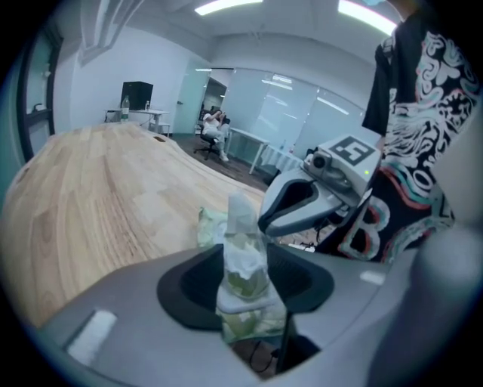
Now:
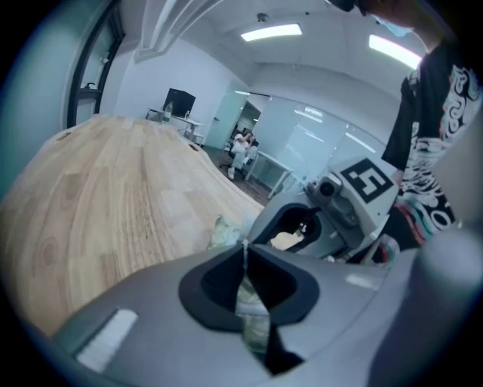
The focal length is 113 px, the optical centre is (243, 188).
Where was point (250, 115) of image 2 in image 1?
[215, 92]
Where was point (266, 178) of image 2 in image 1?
[243, 154]
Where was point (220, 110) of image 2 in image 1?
[183, 93]
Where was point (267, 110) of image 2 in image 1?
[233, 84]
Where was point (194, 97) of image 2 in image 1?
[151, 85]
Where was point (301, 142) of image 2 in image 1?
[273, 112]
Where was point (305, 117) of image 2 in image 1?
[274, 86]
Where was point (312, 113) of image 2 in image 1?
[281, 80]
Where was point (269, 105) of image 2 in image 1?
[234, 78]
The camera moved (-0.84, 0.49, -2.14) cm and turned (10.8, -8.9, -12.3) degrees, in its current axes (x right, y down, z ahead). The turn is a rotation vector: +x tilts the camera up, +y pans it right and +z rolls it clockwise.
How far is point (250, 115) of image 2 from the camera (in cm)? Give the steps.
Same point in image 1: (215, 92)
Lens distortion: too large to triangulate
Depth by eye ≈ 367.7 cm
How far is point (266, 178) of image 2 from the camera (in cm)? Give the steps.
Same point in image 1: (243, 154)
Lens distortion: small
Corrected for the turn = (243, 154) rotated by (-10.8, 8.9, 12.3) degrees = (265, 178)
Shift in x = 265 − 266 = -1 px, too small to triangulate
Depth by eye ≈ 313.6 cm
